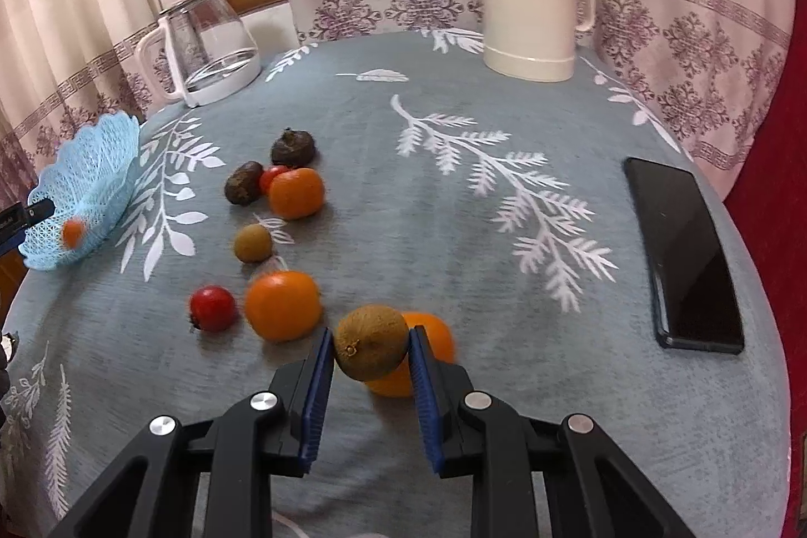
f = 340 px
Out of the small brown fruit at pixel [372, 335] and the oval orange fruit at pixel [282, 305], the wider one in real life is the oval orange fruit.
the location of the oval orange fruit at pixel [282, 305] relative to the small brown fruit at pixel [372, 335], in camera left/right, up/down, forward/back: 4.4 centimetres to the left, 0.1 centimetres up and 5.4 centimetres forward
